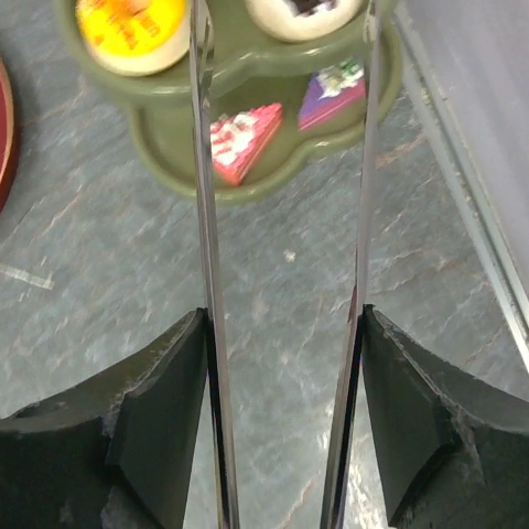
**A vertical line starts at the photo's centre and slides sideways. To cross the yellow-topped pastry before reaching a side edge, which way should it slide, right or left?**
Left.

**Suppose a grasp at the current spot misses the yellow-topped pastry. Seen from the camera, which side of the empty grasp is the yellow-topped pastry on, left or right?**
Left.

